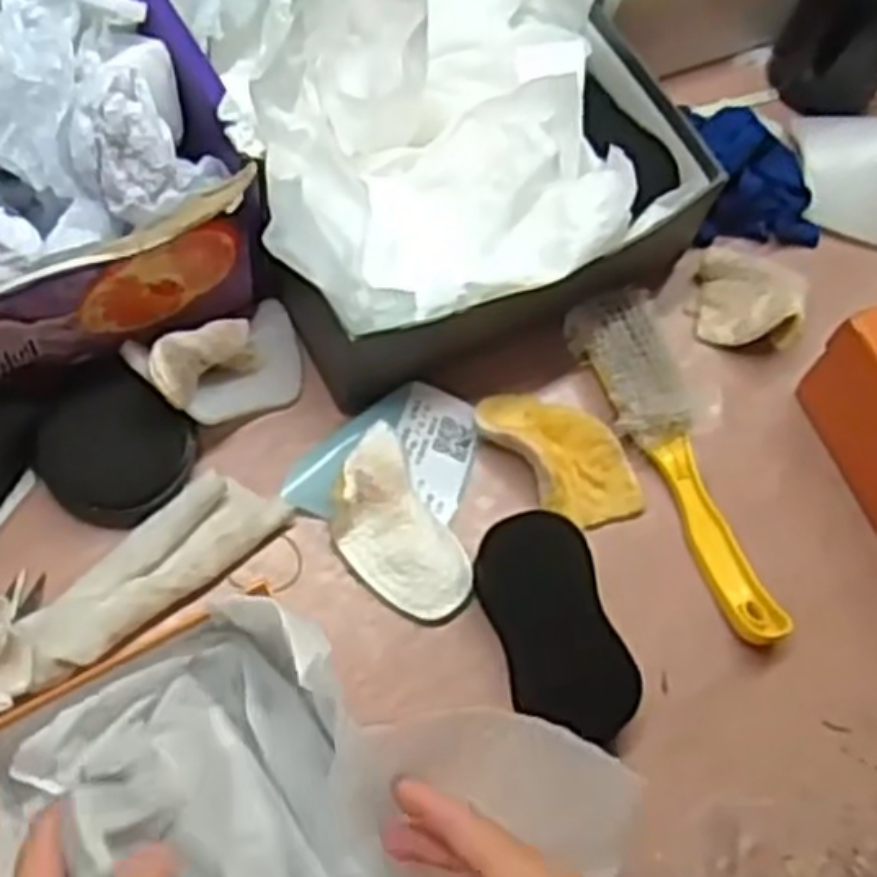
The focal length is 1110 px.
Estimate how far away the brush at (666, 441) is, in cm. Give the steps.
Opposite edges: (598, 299), (751, 645)
Actual span across the view ≈ 22.7 cm
Span in pixels = sqrt((751 - 598)^2 + (645 - 299)^2) = 378 px
Depth = focal length * actual span / span in pixels = 1110 * 22.7 / 378 = 66.7 cm
